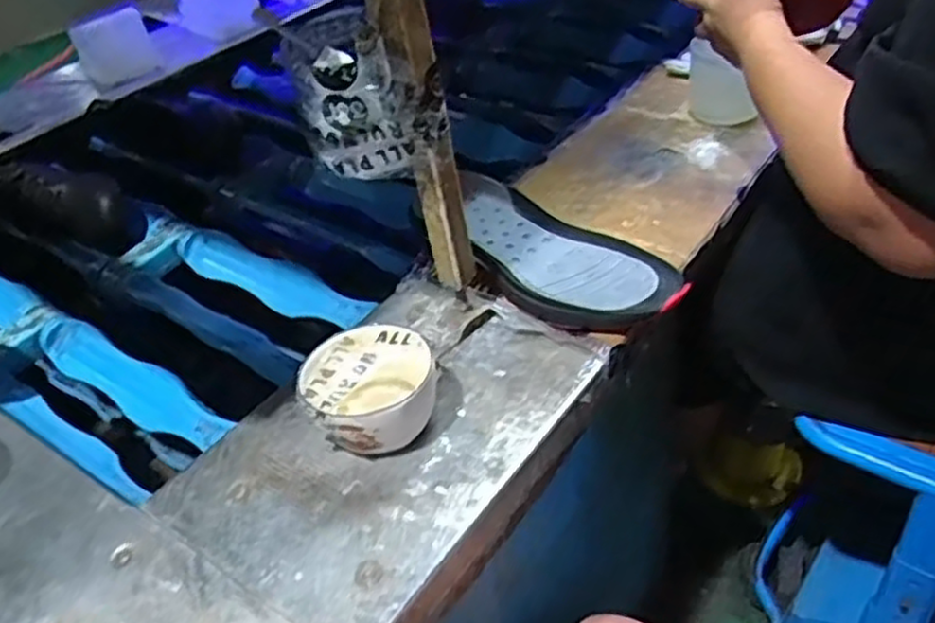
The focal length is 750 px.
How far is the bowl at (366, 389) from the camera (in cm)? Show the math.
Opposite edges: (296, 389), (436, 389)
Physical size ≈ 11.2 cm
Apparent size = 436 - 296 = 140 px
Depth = focal length × physical size / apparent size = 750 × 11.2 / 140 = 60.0 cm
